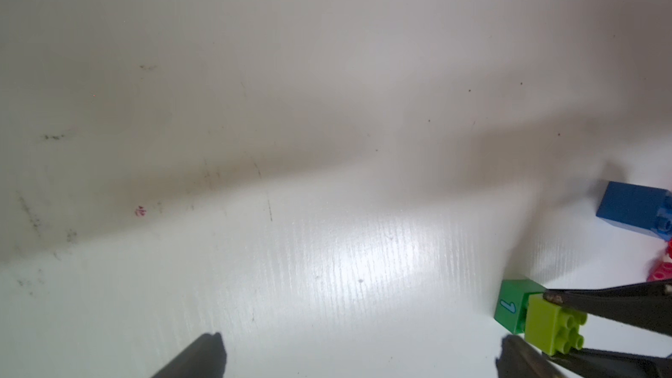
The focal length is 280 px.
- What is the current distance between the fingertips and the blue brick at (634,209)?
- Approximately 25.9 cm
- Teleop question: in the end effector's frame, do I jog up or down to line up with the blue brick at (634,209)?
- Down
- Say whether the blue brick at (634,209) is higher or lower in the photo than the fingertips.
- Higher
